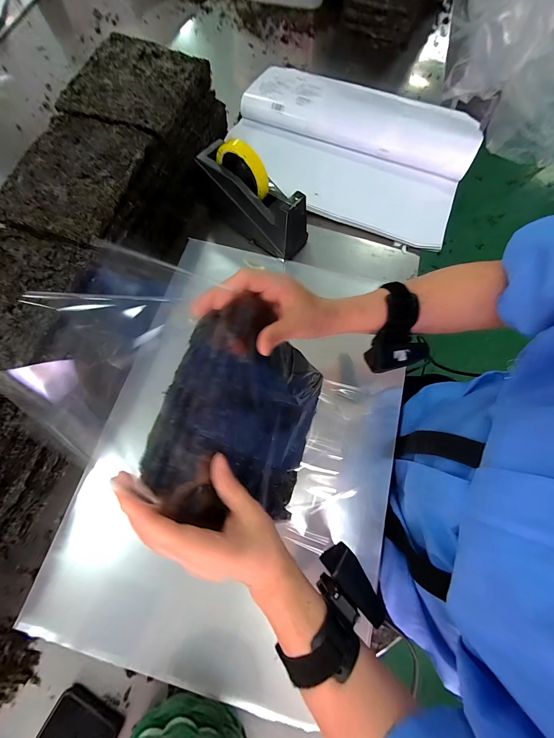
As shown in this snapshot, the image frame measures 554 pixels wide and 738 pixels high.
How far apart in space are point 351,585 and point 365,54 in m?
1.103

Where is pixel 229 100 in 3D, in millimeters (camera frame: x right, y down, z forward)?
(-135, -755, 804)

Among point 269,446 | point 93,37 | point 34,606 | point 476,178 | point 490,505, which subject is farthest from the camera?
point 476,178

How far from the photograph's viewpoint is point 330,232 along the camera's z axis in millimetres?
541

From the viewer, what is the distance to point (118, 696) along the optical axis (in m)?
0.327

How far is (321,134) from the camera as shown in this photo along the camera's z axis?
58.4 centimetres

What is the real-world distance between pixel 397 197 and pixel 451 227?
2.930 ft

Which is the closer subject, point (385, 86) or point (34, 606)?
point (34, 606)

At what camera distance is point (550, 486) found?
7.23 inches

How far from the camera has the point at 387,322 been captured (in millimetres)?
319

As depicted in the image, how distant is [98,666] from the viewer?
33.3 cm

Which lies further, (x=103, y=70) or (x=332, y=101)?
(x=332, y=101)

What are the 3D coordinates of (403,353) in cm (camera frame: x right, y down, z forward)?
(14.3, -1.7, 32.4)

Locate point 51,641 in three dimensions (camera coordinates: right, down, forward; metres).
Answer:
(-0.270, 0.326, 0.342)

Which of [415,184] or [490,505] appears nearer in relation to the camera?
[490,505]

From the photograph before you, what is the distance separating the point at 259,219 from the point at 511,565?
51.0 centimetres

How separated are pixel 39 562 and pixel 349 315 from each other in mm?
500

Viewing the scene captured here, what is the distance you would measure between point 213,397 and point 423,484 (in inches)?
10.05

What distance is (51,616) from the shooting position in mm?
342

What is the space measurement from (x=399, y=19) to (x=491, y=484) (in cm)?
102.4

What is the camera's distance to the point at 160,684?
1.078 feet

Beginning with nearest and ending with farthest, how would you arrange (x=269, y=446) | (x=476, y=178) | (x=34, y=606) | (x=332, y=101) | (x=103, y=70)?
(x=269, y=446), (x=34, y=606), (x=103, y=70), (x=332, y=101), (x=476, y=178)

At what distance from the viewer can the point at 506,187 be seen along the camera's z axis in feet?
4.458
